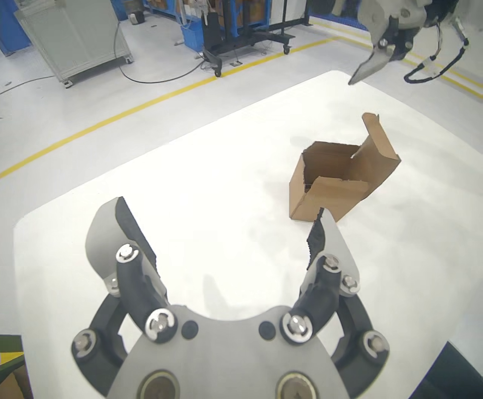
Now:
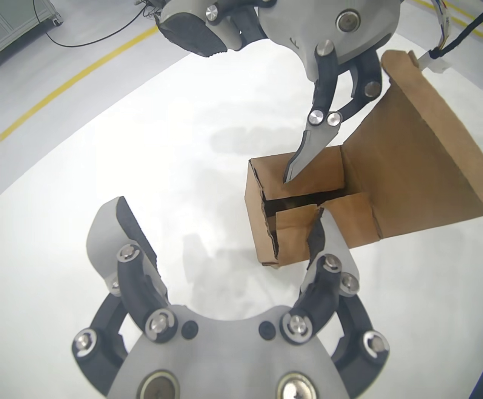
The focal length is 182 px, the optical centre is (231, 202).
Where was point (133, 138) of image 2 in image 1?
[222, 143]
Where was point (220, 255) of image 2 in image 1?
[274, 210]
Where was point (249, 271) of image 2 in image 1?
[291, 221]
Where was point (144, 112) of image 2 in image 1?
[229, 131]
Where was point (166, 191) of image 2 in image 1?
[242, 173]
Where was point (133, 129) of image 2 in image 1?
[222, 139]
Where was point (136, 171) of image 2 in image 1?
[223, 161]
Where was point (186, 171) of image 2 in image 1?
[254, 164]
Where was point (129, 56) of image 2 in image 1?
[186, 97]
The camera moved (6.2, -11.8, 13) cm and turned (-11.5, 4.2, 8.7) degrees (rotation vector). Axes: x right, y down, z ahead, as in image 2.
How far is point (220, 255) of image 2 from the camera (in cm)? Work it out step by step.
In image 1: (274, 210)
Lens distortion: small
With the camera's turn undone = (274, 210) rotated by (11.5, -4.2, -8.7) degrees = (259, 168)
Parallax in y = 168 - 255 = -87 px
Pixels from centre = 168 - 202 = -34 px
Depth = (focal length × move down - pixels from centre × move ahead) / parallax = (182 × (-11.8) - (-34) × 13) / (-87) = (-2147.6 - (-442)) / (-87) = -1705.6 / (-87) = 19.6 cm
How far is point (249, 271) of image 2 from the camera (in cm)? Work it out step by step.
In image 1: (291, 221)
Lens distortion: small
With the camera's turn undone = (291, 221) rotated by (11.5, -4.2, -8.7) degrees = (276, 176)
Parallax in y = 176 - 271 = -95 px
Pixels from centre = 176 - 202 = -26 px
Depth = (focal length × move down - pixels from centre × move ahead) / parallax = (182 × (-11.8) - (-26) × 13) / (-95) = (-2147.6 - (-338)) / (-95) = -1809.6 / (-95) = 19.0 cm
